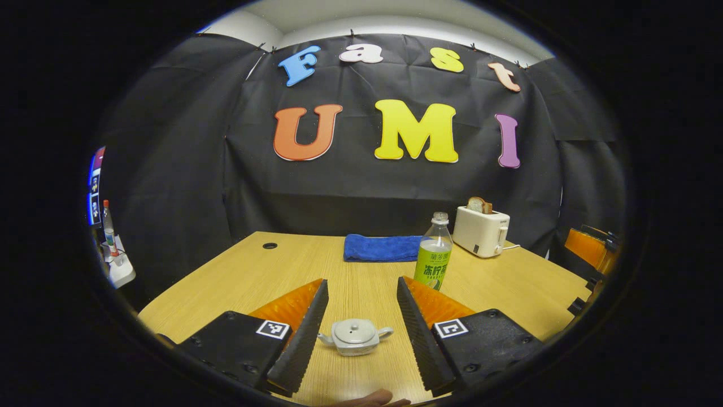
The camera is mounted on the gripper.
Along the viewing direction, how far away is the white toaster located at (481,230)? Around 46.2 centimeters.
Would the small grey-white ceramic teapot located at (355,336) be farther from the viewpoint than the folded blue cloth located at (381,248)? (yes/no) no
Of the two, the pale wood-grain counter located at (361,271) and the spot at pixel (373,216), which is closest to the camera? The pale wood-grain counter located at (361,271), I think.
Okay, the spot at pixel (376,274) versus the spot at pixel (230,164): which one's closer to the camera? The spot at pixel (376,274).
